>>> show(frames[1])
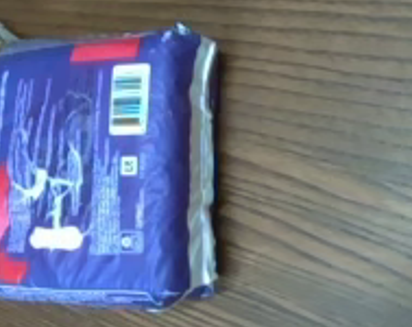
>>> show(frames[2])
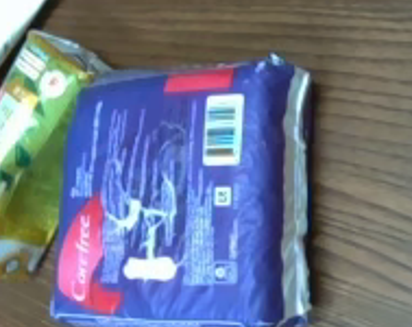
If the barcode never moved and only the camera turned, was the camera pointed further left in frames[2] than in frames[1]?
yes
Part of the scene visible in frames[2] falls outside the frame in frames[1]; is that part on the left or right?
left
